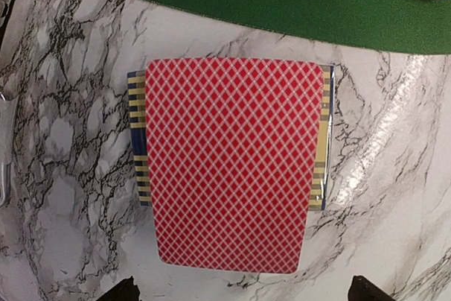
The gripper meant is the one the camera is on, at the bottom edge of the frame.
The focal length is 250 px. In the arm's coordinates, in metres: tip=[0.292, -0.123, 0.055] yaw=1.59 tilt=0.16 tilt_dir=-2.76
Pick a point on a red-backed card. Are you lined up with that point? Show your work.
Red-backed card: pixel (233, 122)
Going straight down, the gripper lands at: (244, 274)
Offset right in the image ≈ -0.003 m
Offset up in the image ≈ 0.067 m
Image right, in the arm's axes = (cos(yaw), sin(yaw)) = (cos(1.59), sin(1.59)) = (-0.019, 1.000)
Image up, in the arm's axes = (-sin(yaw), cos(yaw)) = (-1.000, -0.019)
Move = offset right × image right + offset up × image up = -0.003 × (-0.019, 1.000) + 0.067 × (-1.000, -0.019) = (-0.067, -0.004) m
New position = tip + move = (0.292, -0.123) + (-0.067, -0.004) = (0.225, -0.127) m
Distance to move = √((-0.067)² + (-0.004)²) = 0.067 m
Lined up (within 0.02 m)? 0.067 ≥ 0.02, so no
